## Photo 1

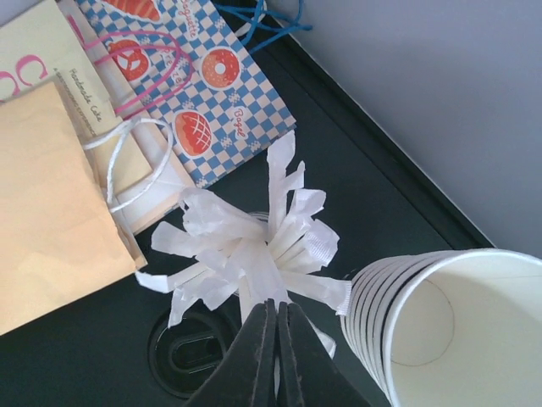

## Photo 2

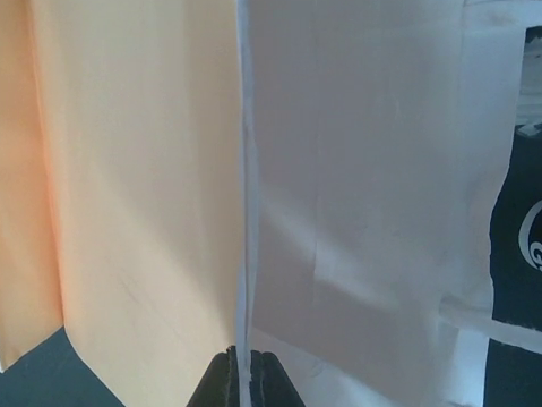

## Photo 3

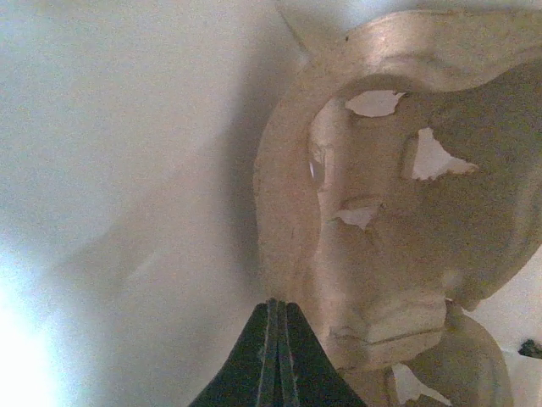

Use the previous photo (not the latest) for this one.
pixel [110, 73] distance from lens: 17.7cm
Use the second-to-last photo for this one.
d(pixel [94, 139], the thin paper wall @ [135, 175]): 2.9cm
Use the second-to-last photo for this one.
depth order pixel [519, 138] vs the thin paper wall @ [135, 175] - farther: pixel [519, 138]
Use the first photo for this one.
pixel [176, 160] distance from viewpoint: 35.6cm
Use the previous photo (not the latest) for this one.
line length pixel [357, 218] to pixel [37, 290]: 17.2cm
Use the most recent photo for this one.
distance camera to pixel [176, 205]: 12.7cm
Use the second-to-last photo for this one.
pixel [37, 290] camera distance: 20.6cm
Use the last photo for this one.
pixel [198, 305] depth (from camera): 13.8cm
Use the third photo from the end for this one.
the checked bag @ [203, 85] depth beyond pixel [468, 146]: 5.6cm
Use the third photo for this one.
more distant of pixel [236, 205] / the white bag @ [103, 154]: pixel [236, 205]
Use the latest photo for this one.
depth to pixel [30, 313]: 10.3cm
